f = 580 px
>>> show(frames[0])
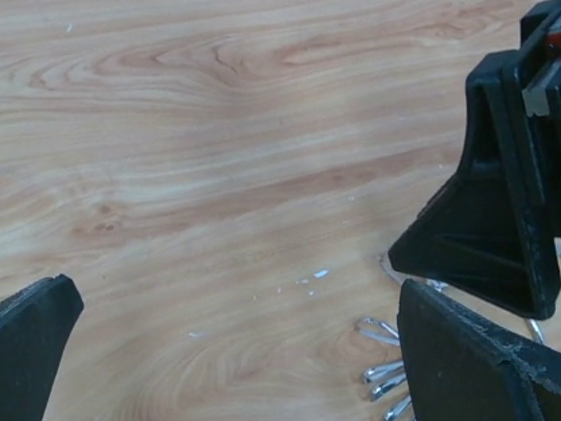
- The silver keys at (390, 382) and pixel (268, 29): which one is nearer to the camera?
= silver keys at (390, 382)
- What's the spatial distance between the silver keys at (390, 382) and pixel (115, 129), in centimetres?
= 21.0
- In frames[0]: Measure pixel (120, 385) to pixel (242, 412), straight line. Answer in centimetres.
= 6.2
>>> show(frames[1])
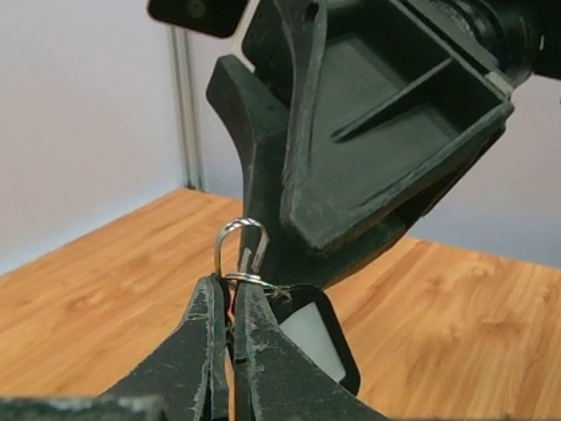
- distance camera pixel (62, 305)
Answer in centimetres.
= 68.8
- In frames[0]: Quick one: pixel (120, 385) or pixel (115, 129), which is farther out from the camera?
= pixel (115, 129)
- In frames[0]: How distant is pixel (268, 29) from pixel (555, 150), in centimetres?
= 24.5
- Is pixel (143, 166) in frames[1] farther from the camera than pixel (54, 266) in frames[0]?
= Yes.
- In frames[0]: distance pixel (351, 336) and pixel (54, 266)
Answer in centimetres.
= 16.3
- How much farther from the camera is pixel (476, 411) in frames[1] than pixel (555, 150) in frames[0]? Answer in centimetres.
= 31.7
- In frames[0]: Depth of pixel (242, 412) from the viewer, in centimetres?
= 28.7
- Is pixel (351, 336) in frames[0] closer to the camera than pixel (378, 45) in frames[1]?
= No.
